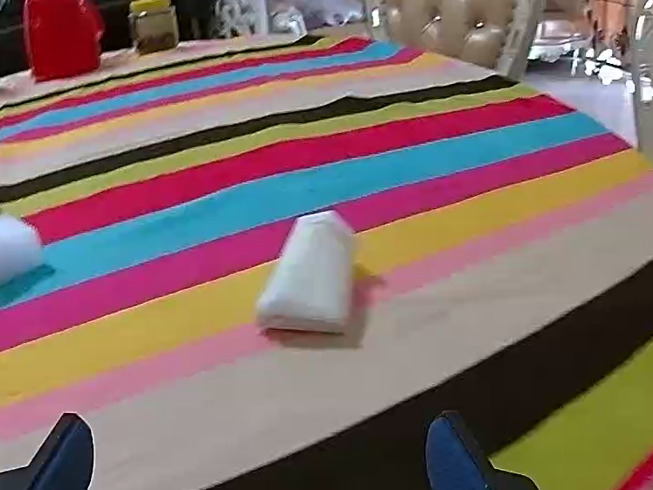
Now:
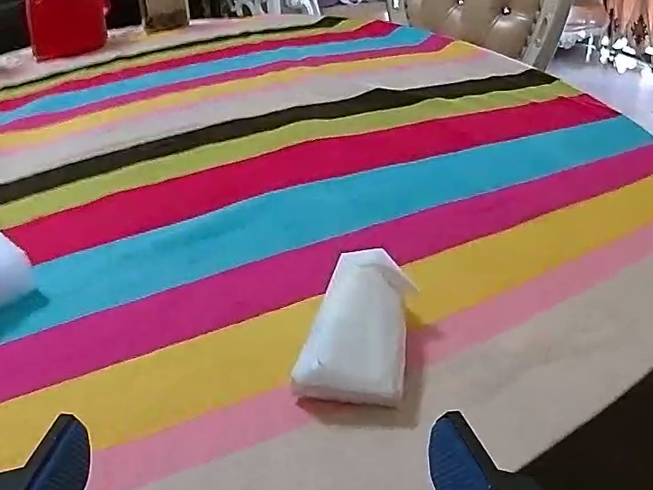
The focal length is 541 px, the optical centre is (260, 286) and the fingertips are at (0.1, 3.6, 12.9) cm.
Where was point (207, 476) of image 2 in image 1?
[182, 389]
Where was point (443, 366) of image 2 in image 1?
[386, 305]
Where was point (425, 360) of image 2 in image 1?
[370, 301]
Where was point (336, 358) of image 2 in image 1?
[290, 291]
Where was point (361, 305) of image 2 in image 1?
[312, 253]
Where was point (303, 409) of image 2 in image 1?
[266, 337]
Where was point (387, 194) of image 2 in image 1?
[349, 181]
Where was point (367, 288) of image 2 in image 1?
[318, 240]
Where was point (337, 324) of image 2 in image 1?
[292, 267]
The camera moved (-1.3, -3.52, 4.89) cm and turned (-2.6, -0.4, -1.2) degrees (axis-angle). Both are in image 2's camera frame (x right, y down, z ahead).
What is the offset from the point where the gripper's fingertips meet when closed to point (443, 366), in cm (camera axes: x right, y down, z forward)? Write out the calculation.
In image 1: (386, 305)
Lens distortion: small
Corrected for the turn = (386, 305) rotated by (2.6, 0.4, 1.2) degrees = (390, 283)
Parallax in y = 283 - 366 = -83 px
Pixels from centre = 283 - 286 = -3 px
Depth = (focal length × move down - pixels from centre × move ahead) / parallax = (541 × (-3.52) - (-3) × 4.89) / (-83) = (-1904.32 - (-14.67)) / (-83) = -1889.65 / (-83) = 22.8 cm
Right of the camera ≈ 8.1 cm
Down from the camera ≈ 3.5 cm
Offset = (right, down, depth) - fingertips = (8.1, 3.5, 22.8) - (0.1, 3.6, 12.9) = (8.0, -0.1, 9.9) cm
Between the fingers? no
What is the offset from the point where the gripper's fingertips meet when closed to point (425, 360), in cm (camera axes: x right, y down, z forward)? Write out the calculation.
In image 1: (370, 301)
Lens distortion: small
Corrected for the turn = (370, 301) rotated by (2.6, 0.4, 1.2) degrees = (374, 279)
Parallax in y = 279 - 360 = -81 px
Pixels from centre = 279 - 286 = -7 px
Depth = (focal length × move down - pixels from centre × move ahead) / parallax = (541 × (-3.52) - (-7) × 4.89) / (-81) = (-1904.32 - (-34.23)) / (-81) = -1870.09 / (-81) = 23.1 cm
Right of the camera ≈ 7.3 cm
Down from the camera ≈ 3.3 cm
Offset = (right, down, depth) - fingertips = (7.3, 3.3, 23.1) - (0.1, 3.6, 12.9) = (7.2, -0.3, 10.2) cm
Between the fingers? no
